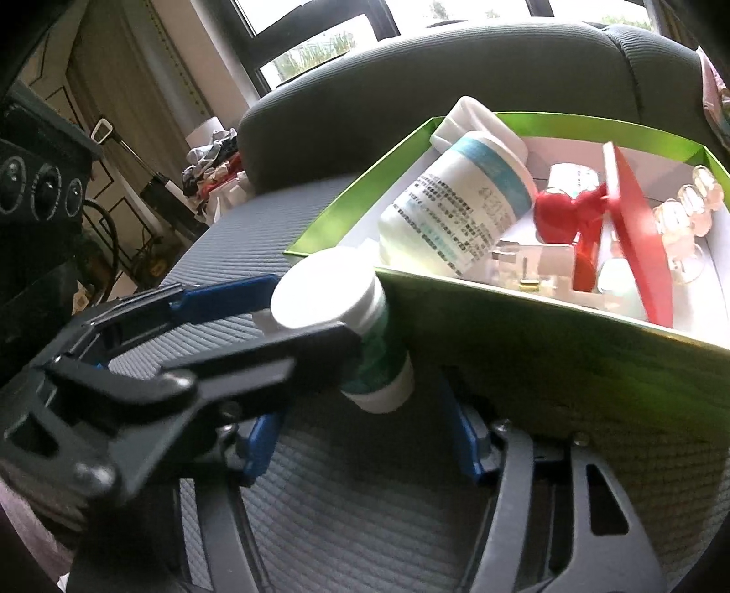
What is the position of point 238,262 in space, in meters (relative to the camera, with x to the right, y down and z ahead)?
(-0.160, -0.045, 0.323)

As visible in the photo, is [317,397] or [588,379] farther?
[317,397]

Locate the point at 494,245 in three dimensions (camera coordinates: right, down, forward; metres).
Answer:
(0.061, -0.025, 0.123)

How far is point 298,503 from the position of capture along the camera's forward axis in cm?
11.4

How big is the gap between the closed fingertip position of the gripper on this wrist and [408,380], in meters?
0.019

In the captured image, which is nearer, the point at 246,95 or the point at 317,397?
the point at 317,397

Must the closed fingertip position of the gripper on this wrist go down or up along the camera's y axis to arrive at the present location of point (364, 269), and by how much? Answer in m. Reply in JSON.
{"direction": "up", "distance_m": 0.046}

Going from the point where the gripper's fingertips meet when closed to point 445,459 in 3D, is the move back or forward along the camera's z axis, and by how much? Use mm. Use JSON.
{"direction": "back", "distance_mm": 21}

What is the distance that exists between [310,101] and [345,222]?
0.387 meters

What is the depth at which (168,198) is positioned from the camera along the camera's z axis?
3.402 ft

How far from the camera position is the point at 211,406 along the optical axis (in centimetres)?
5.0

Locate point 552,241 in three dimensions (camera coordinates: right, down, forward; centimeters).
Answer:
(8.4, -2.6, 10.5)

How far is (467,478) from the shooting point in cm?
9.8

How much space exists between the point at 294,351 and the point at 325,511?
0.323ft

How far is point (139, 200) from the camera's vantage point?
1.719 meters

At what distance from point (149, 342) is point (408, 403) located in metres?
0.352

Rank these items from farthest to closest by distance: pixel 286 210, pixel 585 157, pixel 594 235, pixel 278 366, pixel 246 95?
pixel 246 95, pixel 286 210, pixel 585 157, pixel 594 235, pixel 278 366

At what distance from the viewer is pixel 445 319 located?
10.4 centimetres

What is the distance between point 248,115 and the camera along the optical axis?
0.490 meters

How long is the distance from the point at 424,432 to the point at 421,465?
16 millimetres

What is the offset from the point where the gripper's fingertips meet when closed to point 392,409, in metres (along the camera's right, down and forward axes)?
(0.012, 0.020, 0.004)

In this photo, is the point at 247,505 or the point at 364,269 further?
the point at 247,505

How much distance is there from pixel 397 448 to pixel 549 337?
0.284 ft

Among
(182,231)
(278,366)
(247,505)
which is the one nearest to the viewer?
(278,366)

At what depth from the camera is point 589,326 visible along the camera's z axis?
6.1cm

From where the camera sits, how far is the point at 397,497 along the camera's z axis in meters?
0.103

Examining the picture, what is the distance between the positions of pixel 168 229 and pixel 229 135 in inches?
74.03
